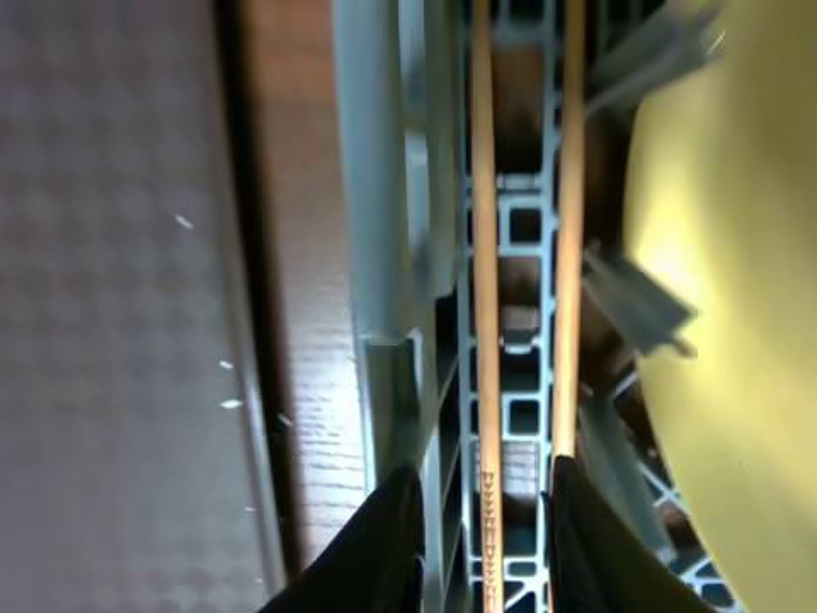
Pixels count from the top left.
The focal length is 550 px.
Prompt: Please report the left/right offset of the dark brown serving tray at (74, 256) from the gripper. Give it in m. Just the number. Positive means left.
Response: 0.147

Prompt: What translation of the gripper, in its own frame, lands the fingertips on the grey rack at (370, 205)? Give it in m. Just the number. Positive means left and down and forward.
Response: 0.018, -0.047, 0.021

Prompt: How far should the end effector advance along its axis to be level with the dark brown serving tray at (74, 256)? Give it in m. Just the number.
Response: 0.116

